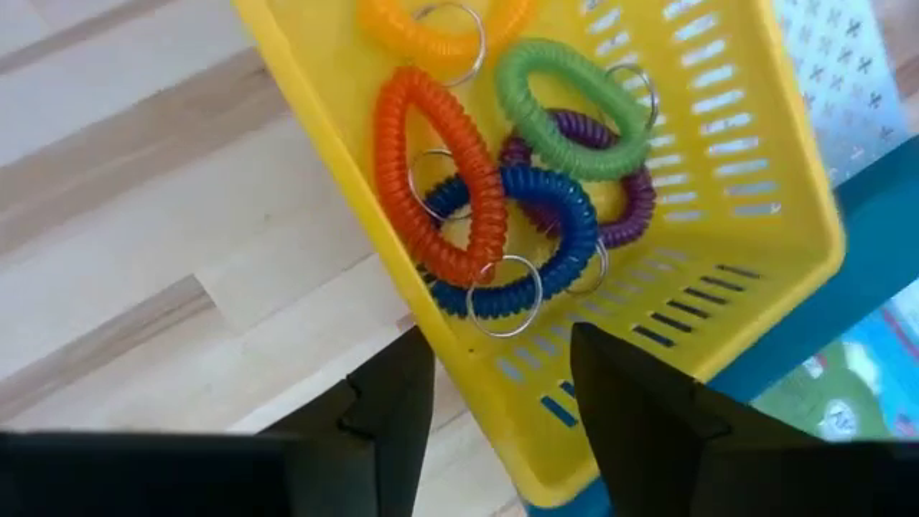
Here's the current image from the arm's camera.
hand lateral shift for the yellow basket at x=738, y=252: 8.1 cm to the right
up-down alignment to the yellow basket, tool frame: 0.5 cm up
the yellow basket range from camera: 15.2 cm
